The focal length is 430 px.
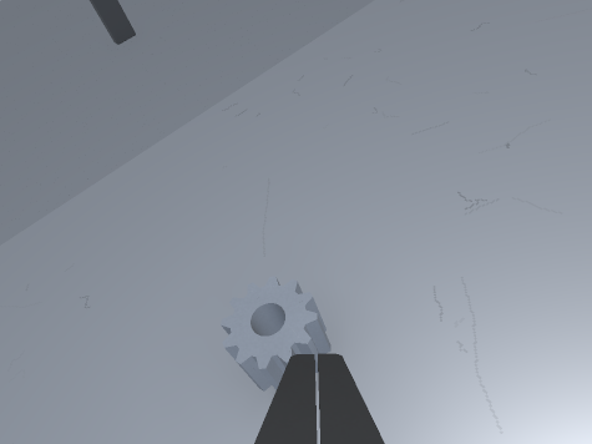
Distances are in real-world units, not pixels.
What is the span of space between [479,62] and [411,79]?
34 mm

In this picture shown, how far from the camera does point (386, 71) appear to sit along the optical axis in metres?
0.234

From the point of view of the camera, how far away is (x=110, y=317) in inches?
6.80

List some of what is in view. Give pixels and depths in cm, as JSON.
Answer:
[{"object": "gear", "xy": [268, 321], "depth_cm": 13.9}]

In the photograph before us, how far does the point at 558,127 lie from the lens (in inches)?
7.05

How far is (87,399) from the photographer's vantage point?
152 mm

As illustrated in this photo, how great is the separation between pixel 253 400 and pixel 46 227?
0.149 m

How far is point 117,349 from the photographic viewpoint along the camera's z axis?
0.532ft

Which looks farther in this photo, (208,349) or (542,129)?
(542,129)

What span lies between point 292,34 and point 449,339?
6.649 ft

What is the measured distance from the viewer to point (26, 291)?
0.194 metres

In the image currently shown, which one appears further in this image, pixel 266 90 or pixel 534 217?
pixel 266 90

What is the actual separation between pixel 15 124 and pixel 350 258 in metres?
2.373

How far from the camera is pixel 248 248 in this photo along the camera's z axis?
0.584 feet

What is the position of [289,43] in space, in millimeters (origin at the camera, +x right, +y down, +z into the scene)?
(-28, -790, 1911)

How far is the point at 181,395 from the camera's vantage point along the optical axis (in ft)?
0.474

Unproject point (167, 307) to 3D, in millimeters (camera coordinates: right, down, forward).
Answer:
(-50, 33, 169)

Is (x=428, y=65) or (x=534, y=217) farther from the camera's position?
(x=428, y=65)
